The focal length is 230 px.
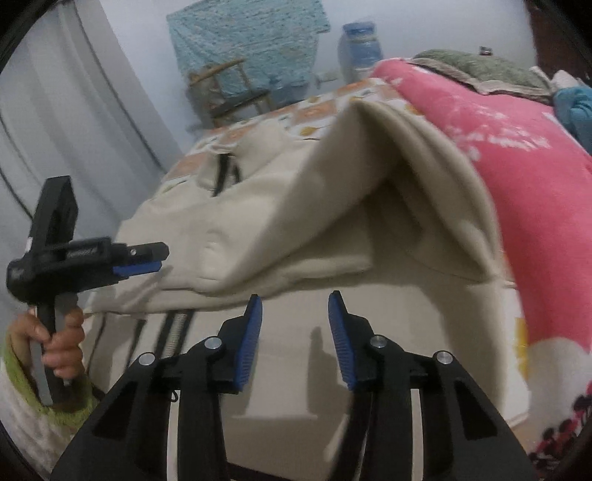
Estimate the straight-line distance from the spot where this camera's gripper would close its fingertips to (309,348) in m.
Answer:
0.040

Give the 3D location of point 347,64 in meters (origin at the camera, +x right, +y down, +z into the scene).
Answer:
(0.451, -1.537, 1.455)

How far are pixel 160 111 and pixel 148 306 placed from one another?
6.069ft

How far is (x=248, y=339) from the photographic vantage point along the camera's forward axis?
83mm

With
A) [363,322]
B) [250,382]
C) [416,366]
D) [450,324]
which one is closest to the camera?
[416,366]

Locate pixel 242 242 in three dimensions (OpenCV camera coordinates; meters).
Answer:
(-0.049, -0.002, 0.211)

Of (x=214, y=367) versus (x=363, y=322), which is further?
(x=363, y=322)

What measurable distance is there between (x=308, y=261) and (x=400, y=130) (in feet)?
0.360

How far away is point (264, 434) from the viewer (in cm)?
11.4

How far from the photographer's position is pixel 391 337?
12.8 cm

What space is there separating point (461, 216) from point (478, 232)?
0.014 metres

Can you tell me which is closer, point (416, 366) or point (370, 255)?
point (416, 366)

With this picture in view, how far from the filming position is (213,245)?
8.53 inches

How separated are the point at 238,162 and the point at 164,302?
216 mm

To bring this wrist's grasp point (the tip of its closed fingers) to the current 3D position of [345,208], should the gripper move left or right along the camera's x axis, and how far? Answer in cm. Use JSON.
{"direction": "right", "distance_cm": 3.3}

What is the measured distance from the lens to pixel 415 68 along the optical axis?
39.5 centimetres

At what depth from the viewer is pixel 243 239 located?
21.4 centimetres

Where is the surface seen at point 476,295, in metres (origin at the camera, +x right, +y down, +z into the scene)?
(0.121, 0.033, 0.113)

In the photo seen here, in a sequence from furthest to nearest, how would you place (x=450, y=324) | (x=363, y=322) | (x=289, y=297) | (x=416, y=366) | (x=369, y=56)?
(x=369, y=56) > (x=289, y=297) > (x=450, y=324) > (x=363, y=322) > (x=416, y=366)

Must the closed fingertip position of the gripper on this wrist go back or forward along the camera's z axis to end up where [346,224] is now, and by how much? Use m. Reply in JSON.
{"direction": "forward", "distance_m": 0.046}

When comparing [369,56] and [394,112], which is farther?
[369,56]

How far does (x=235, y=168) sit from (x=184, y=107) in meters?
1.974

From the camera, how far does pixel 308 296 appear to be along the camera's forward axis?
0.172m

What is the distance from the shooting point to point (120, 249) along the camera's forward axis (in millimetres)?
163

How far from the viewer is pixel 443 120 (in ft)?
0.811

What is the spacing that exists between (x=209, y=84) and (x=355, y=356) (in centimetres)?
213.5

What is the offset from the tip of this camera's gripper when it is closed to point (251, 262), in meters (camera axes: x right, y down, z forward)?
(-0.033, -0.024, 0.040)
